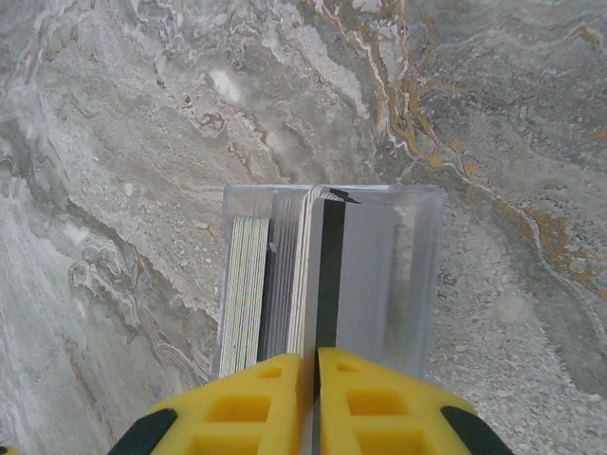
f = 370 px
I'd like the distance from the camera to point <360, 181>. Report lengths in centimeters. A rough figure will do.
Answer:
18 centimeters
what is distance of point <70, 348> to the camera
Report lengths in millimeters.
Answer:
318 millimeters
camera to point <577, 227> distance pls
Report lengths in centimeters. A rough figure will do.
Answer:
14 centimeters
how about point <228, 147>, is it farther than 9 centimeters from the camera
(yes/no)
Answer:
yes
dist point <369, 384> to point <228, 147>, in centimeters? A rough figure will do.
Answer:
19 centimeters
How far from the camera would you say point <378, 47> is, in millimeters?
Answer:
182 millimeters
